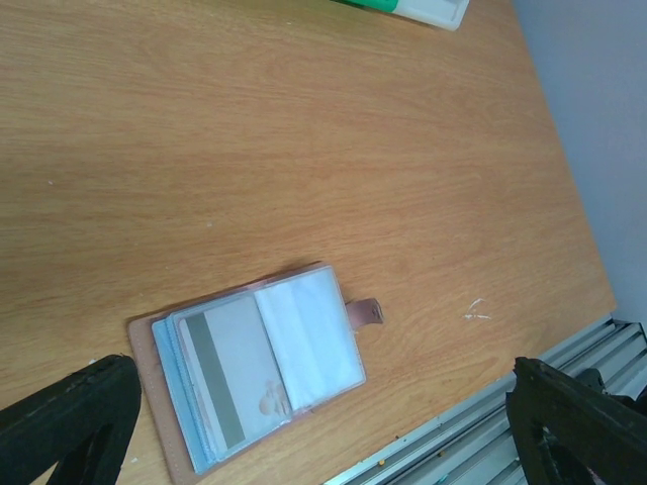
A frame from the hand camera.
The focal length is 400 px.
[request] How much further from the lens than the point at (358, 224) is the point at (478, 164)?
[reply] That's about 144 millimetres.
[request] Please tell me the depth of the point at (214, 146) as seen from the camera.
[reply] The depth is 306 millimetres.
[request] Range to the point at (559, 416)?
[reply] Roughly 73 millimetres from the viewpoint.
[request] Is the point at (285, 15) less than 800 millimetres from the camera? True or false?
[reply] True.
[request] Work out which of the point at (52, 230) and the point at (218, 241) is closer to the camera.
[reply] Closer: the point at (52, 230)
